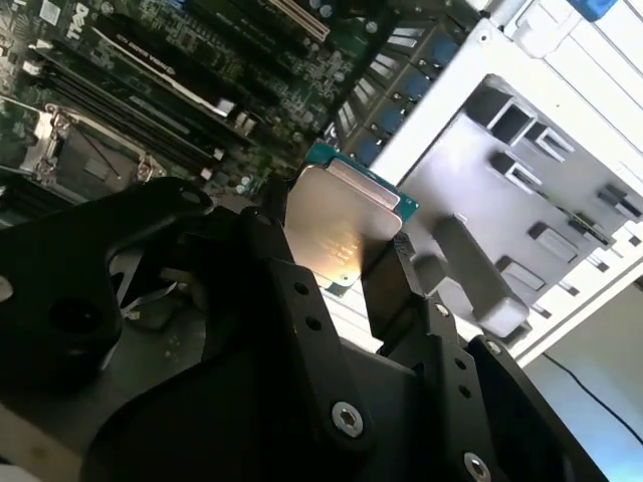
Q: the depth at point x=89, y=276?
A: 68 mm
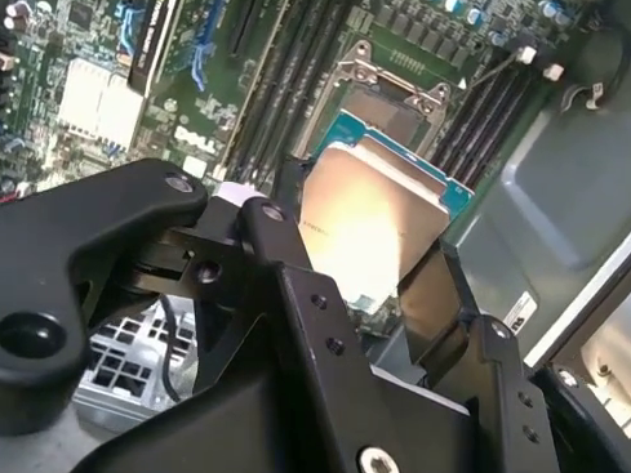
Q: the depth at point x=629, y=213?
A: 210 mm
